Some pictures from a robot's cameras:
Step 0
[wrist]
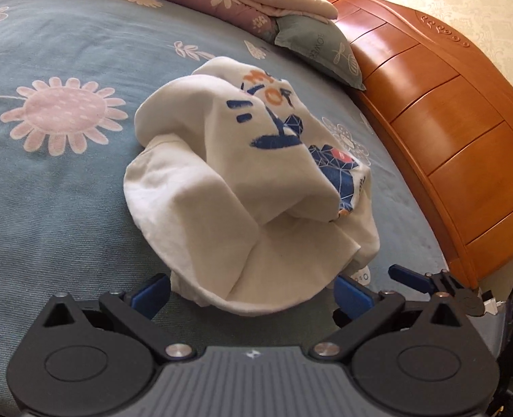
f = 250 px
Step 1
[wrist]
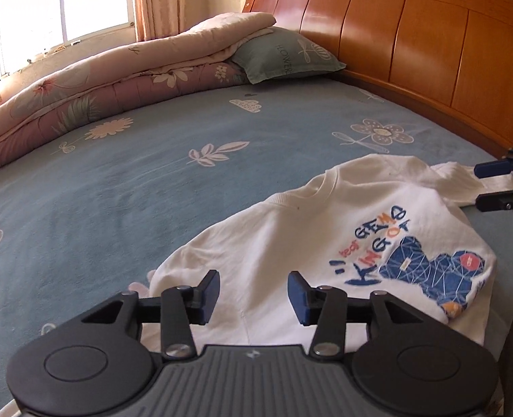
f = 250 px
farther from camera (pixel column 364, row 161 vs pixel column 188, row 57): pixel column 188, row 57
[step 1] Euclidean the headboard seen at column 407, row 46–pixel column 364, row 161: 664 mm
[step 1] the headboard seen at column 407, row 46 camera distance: 630 mm
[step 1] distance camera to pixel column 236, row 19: 798 mm
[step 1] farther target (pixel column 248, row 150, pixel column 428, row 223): pixel column 248, row 150
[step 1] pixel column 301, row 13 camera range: 978 mm
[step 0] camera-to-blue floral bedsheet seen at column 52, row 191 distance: 150 mm
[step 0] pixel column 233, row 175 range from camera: 149 mm
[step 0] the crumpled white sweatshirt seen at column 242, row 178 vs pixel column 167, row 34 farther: pixel column 167, row 34
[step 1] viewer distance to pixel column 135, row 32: 1670 mm
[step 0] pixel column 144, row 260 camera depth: 169 mm
